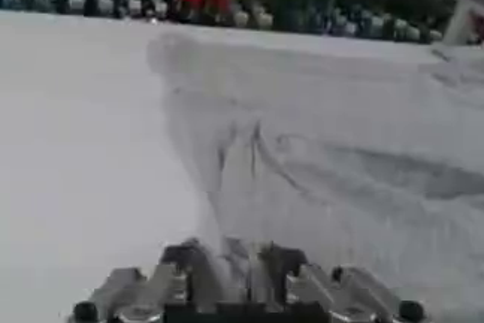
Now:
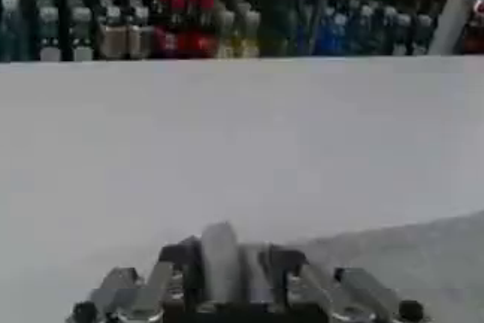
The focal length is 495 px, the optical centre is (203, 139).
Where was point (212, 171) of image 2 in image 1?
[159, 91]
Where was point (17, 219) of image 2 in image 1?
[4, 99]
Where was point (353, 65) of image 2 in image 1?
[311, 40]
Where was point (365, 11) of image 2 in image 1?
[375, 21]
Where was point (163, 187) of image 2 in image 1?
[117, 96]
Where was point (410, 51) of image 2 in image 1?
hidden
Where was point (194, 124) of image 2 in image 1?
[156, 63]
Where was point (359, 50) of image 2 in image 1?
hidden
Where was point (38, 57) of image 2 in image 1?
hidden
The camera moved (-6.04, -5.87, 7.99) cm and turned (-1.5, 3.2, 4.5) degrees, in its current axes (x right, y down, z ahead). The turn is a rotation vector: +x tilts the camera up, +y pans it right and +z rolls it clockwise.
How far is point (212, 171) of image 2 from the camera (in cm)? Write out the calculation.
In image 1: (159, 91)
Lens distortion: small
Without the rotation = (159, 91) rotated by (1.5, -3.2, -4.5) degrees = (127, 82)
Shift in y = 82 − 171 = -89 px
Pixels from centre = 82 − 139 = -57 px
Depth = (focal length × move down − pixels from centre × move ahead) ÷ shift = (495 × (-5.87) − (-57) × 7.99) ÷ (-89) = (-2905.65 − (-455.43)) ÷ (-89) = -2450.22 ÷ (-89) = 27.5 cm
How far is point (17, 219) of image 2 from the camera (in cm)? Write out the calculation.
In image 1: (4, 99)
Lens distortion: small
Without the rotation = (4, 99) rotated by (1.5, -3.2, -4.5) degrees = (-32, 102)
Shift in y = 102 − 219 = -117 px
Pixels from centre = 102 − 139 = -37 px
Depth = (focal length × move down − pixels from centre × move ahead) ÷ shift = (495 × (-5.87) − (-37) × 7.99) ÷ (-117) = (-2905.65 − (-295.63)) ÷ (-117) = -2610.02 ÷ (-117) = 22.3 cm
